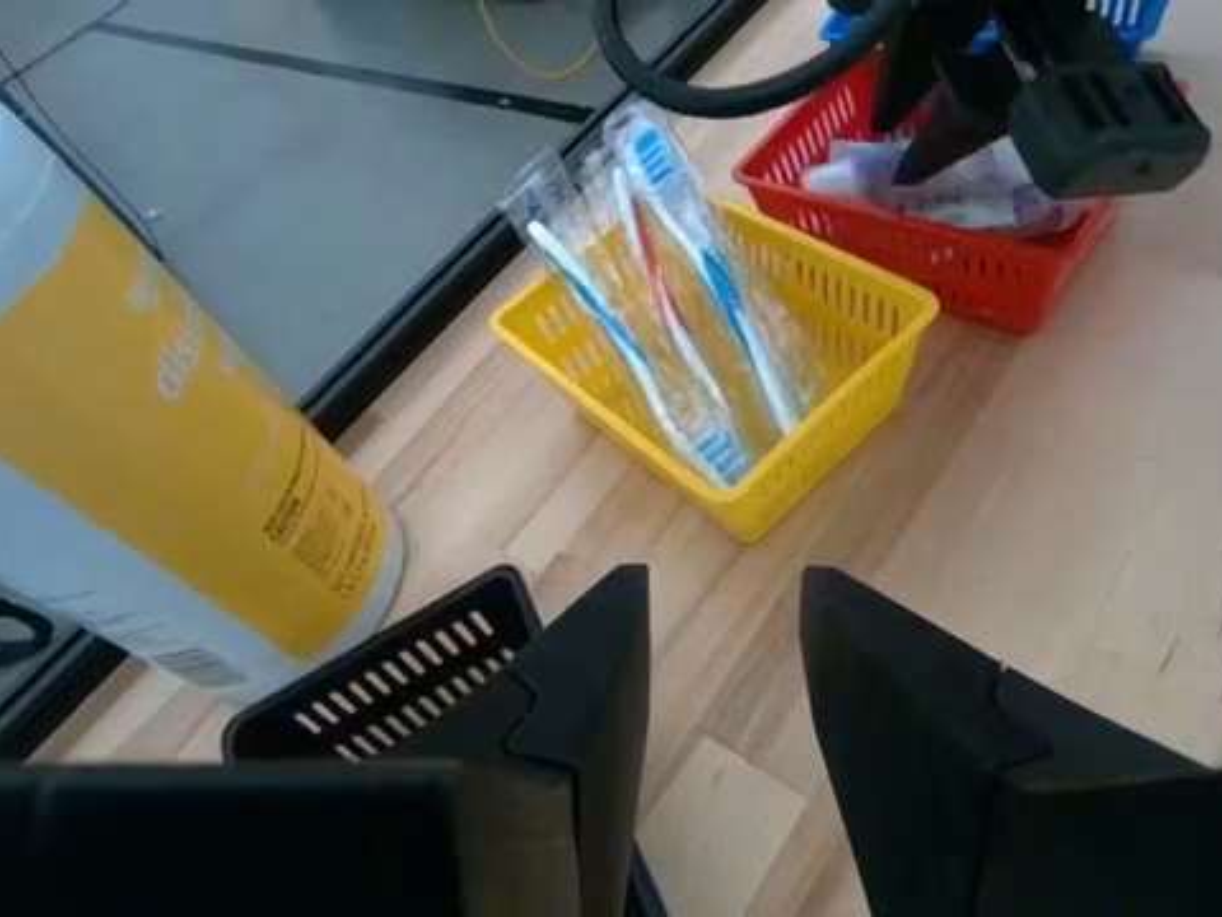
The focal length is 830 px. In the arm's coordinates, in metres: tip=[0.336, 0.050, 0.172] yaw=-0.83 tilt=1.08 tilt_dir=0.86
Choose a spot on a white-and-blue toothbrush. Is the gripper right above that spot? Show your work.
White-and-blue toothbrush: at (711, 449)
Spot straight below the gripper: below the image
Gap right in the image ≈ -0.020 m
Gap up in the image ≈ 0.151 m
Image right, in the arm's axes = (cos(yaw), sin(yaw)) = (cos(-0.83), sin(-0.83)) = (0.675, -0.738)
Image up, in the arm's axes = (-sin(yaw), cos(yaw)) = (0.738, 0.675)
Move = gap right × image right + gap up × image up = -0.020 × (0.675, -0.738) + 0.151 × (0.738, 0.675) = (0.098, 0.117) m
Target = tip + move = (0.336, 0.050) + (0.098, 0.117) = (0.434, 0.167) m
Distance to move = √(0.098² + 0.117²) = 0.153 m
Lined up (within 0.02 m)? 0.153 ≥ 0.02, so no
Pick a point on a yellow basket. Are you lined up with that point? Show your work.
Yellow basket: at (864, 314)
Spot straight below the gripper: below the image
Gap right in the image ≈ 0.046 m
Gap up in the image ≈ 0.201 m
Image right, in the arm's axes = (cos(yaw), sin(yaw)) = (cos(-0.83), sin(-0.83)) = (0.675, -0.738)
Image up, in the arm's axes = (-sin(yaw), cos(yaw)) = (0.738, 0.675)
Move = gap right × image right + gap up × image up = 0.046 × (0.675, -0.738) + 0.201 × (0.738, 0.675) = (0.179, 0.102) m
Target = tip + move = (0.336, 0.050) + (0.179, 0.102) = (0.515, 0.152) m
Distance to move = √(0.179² + 0.102²) = 0.206 m
Lined up (within 0.02 m)? 0.206 ≥ 0.02, so no
